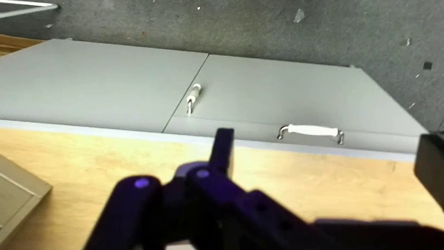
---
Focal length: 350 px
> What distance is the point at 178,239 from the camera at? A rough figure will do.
Around 0.12 meters.
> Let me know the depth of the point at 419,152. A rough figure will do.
0.15 meters from the camera.
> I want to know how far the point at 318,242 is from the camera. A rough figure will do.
0.08 meters.
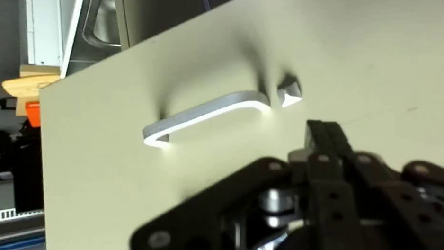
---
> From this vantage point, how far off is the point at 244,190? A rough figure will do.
Somewhere near 0.11 meters.
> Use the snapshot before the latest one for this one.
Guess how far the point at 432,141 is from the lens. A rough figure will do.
The depth is 0.14 meters.
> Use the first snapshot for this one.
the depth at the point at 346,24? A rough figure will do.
Roughly 1.10 meters from the viewpoint.
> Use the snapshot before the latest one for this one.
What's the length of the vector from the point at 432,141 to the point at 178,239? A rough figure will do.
That's roughly 0.11 meters.
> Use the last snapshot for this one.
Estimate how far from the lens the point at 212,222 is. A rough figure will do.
I'd say 0.09 meters.
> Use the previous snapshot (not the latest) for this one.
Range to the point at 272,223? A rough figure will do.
The depth is 0.09 meters.
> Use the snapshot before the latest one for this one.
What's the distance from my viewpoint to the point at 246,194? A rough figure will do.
Depth: 0.10 meters.
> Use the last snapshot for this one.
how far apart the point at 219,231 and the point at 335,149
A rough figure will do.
It's about 0.06 meters.
